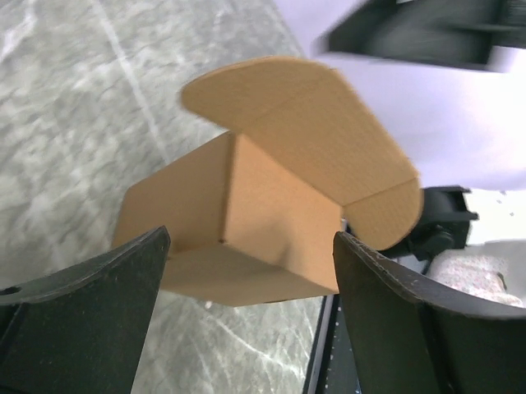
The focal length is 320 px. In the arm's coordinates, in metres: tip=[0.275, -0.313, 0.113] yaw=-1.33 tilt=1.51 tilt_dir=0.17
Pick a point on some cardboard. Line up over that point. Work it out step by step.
Cardboard: at (251, 205)
Where the gripper would land: (249, 237)
Offset right in the picture ≈ -0.004 m
Offset up in the picture ≈ 0.014 m
Picture right, in the arm's axes = (cos(yaw), sin(yaw)) = (cos(-1.33), sin(-1.33)) = (0.238, -0.971)
Picture up, in the arm's axes = (-sin(yaw), cos(yaw)) = (0.971, 0.238)
Move = offset right × picture right + offset up × picture up = -0.004 × (0.238, -0.971) + 0.014 × (0.971, 0.238) = (0.013, 0.007) m
New position = tip + move = (0.275, -0.313) + (0.013, 0.007) = (0.288, -0.306) m
Length of the move = √(0.013² + 0.007²) = 0.015 m
Lined up before moving (within 0.02 m)? 0.015 < 0.02, so yes
